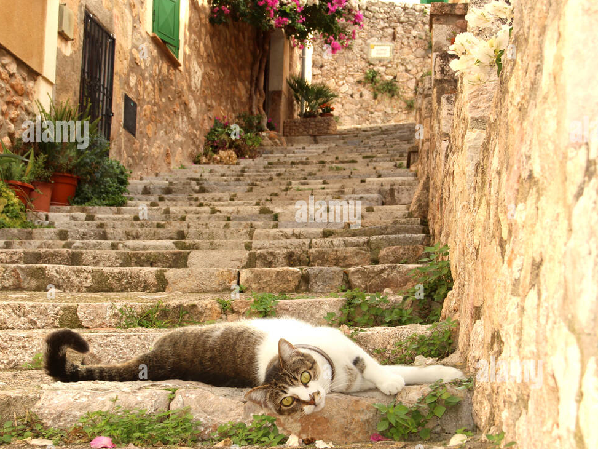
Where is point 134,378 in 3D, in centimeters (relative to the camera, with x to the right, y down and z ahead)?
(-71, 67, 268)

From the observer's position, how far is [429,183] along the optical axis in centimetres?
472

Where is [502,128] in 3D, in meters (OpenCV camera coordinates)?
(0.65, -0.30, 1.92)

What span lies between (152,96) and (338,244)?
5.69 meters

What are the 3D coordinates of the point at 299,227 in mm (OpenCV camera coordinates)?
(2, 31, 5359)

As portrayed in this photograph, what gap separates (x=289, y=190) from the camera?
7234 millimetres

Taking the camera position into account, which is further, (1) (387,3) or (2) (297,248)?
(1) (387,3)

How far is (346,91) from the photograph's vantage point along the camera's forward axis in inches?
624

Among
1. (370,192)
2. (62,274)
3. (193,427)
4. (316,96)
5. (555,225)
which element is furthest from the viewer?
(316,96)

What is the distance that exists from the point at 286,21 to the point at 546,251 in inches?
436

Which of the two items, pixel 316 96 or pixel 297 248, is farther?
pixel 316 96

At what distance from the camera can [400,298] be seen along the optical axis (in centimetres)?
333

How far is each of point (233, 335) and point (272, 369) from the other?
41cm

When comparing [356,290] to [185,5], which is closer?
[356,290]

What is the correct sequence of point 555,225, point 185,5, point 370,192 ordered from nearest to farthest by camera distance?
point 555,225 → point 370,192 → point 185,5

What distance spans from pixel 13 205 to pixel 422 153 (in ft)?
12.4

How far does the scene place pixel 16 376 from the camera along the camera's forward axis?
9.29 feet

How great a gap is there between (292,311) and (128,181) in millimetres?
5203

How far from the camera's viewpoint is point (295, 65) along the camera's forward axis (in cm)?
1581

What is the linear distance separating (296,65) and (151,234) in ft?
37.1

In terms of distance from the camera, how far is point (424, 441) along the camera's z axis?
202 centimetres

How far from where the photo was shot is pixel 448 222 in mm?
3426

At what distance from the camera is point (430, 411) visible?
6.75ft
